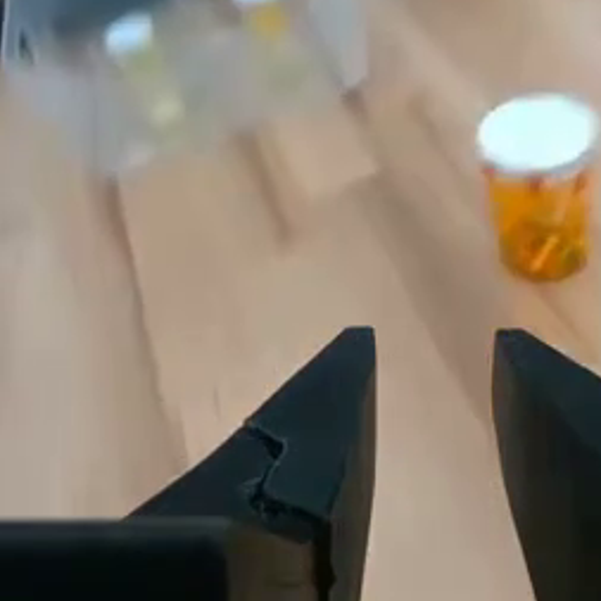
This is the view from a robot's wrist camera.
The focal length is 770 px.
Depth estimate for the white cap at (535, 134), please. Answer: About 29.5 centimeters from the camera.
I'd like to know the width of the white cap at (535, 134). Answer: 4.5 centimeters, roughly.
